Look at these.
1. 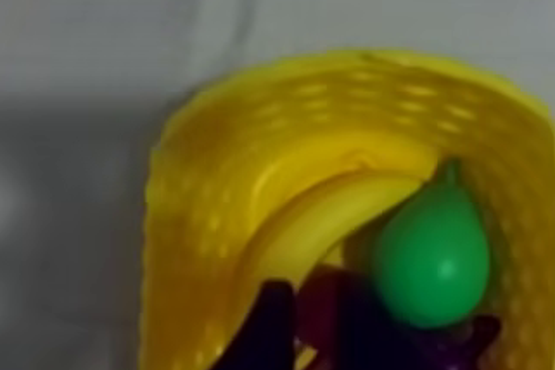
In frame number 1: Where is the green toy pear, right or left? right
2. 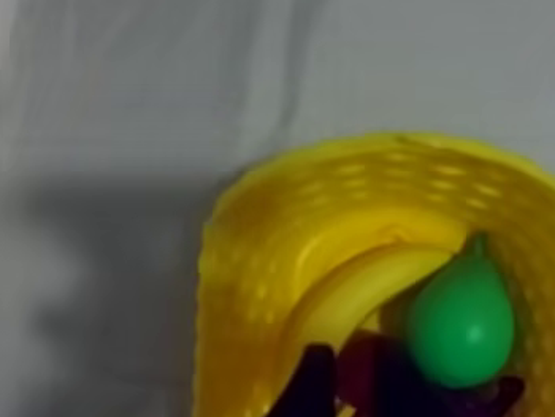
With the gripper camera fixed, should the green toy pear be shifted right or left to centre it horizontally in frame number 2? left
